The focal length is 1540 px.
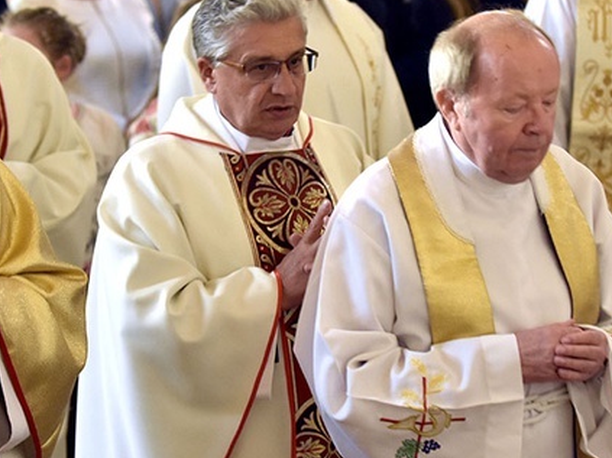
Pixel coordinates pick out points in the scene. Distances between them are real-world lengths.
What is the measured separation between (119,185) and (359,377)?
104cm

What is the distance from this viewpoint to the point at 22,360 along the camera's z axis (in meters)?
3.72

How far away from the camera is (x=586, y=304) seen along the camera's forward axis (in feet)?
12.3

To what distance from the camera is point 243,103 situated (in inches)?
166

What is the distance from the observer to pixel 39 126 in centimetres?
520

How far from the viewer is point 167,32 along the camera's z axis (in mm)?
8212

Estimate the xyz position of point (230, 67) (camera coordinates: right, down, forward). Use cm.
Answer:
(-20, -44, 418)

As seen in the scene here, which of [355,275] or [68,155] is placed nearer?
[355,275]

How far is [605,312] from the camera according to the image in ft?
12.4

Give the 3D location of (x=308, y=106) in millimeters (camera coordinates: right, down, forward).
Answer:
(10, -440, 5503)

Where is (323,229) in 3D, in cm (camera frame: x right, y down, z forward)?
(5, 0, 408)

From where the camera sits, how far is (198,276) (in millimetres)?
4127

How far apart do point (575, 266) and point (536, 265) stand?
9 centimetres

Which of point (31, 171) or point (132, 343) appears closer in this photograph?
point (132, 343)

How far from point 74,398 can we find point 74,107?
125cm

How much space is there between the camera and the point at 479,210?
148 inches

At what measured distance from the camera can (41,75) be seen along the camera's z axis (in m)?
5.19

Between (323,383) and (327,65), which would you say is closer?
(323,383)

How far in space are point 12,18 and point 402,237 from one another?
3.01 meters

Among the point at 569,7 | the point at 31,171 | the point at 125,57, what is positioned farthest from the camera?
the point at 125,57

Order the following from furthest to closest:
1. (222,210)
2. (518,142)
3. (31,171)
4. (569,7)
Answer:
(569,7) → (31,171) → (222,210) → (518,142)

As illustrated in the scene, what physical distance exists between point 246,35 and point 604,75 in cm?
222

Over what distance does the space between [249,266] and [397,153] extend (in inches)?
24.0
